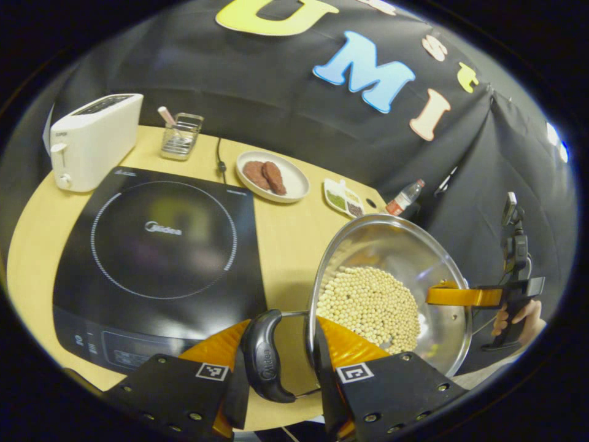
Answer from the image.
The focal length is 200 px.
Behind pixel (324, 309), at a greater camera distance, sits the steel pot at (390, 288), by 57 millimetres.
Judging by eye, the black induction cooktop at (157, 257) is 193 millimetres from the camera.
Measured from the camera, the wooden table at (286, 245) is 379 millimetres away.
The z-distance from the camera to pixel (323, 369) is 69 millimetres.
